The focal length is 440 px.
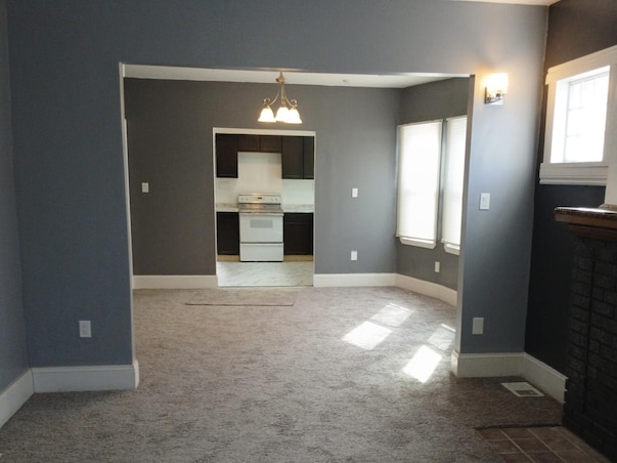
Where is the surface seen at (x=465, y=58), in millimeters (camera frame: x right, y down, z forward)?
(1123, -1237, 3123)

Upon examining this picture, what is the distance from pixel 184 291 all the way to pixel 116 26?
11.9ft

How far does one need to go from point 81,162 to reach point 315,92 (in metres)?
3.59

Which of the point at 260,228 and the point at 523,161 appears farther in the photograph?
the point at 260,228

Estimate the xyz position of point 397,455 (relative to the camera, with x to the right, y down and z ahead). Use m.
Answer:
(0.48, 1.22, 2.37)

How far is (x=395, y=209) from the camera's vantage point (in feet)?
19.9

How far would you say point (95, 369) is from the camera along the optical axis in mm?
3074

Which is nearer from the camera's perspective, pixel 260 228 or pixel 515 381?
pixel 515 381

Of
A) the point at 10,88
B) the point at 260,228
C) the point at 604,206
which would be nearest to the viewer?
the point at 604,206

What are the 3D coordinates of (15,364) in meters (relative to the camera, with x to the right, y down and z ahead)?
(-1.91, 0.87, 2.86)

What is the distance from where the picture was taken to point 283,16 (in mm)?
2948

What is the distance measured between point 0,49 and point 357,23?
7.52ft

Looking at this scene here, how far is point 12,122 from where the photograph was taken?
2.85 metres

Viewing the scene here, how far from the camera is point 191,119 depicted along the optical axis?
5.74 meters

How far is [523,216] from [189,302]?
3.76 metres

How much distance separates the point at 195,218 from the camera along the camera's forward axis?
19.3 feet

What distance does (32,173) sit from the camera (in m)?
2.90

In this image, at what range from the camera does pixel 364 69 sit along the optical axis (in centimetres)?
307

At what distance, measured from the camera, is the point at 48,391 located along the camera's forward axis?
3049 millimetres

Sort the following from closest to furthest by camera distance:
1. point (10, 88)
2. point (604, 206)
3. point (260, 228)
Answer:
1. point (604, 206)
2. point (10, 88)
3. point (260, 228)

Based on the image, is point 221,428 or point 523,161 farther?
point 523,161

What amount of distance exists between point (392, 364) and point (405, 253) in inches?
103

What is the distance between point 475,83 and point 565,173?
2.91ft
